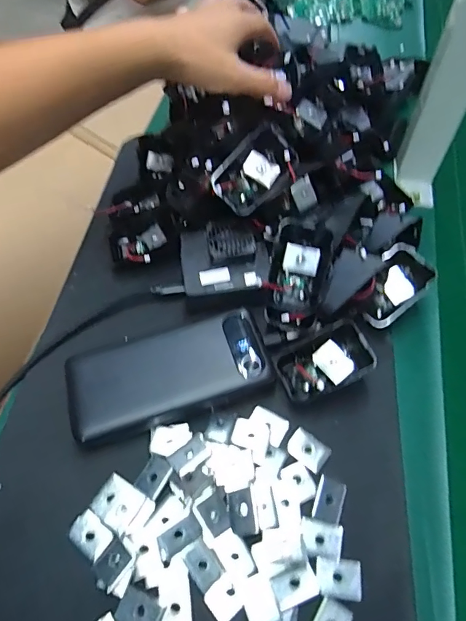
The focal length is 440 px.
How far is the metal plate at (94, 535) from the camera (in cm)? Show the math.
Edges: (75, 520), (104, 550)
Actual size: about 2.8 cm
Size in the image = sqrt((104 - 75)^2 + (550 - 520)^2) = 42 px
Depth = focal length * actual size / size in the image = 440 * 2.8 / 42 = 29.3 cm
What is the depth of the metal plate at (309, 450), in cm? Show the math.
Edges: (290, 437), (325, 463)
Actual size: about 3.2 cm
Size in the image = sqrt((325 - 290)^2 + (463 - 437)^2) = 44 px
Depth = focal length * actual size / size in the image = 440 * 3.2 / 44 = 32.0 cm
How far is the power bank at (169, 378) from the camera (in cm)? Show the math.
Edges: (67, 405), (265, 348)
Actual size: about 16.2 cm
Size in the image = sqrt((265 - 67)^2 + (405 - 348)^2) = 206 px
Depth = focal length * actual size / size in the image = 440 * 16.2 / 206 = 34.6 cm
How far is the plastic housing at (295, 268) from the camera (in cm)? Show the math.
Edges: (301, 221), (285, 331)
Actual size: about 9.0 cm
Size in the image = sqrt((301 - 285)^2 + (331 - 221)^2) = 111 px
Depth = focal length * actual size / size in the image = 440 * 9.0 / 111 = 35.7 cm
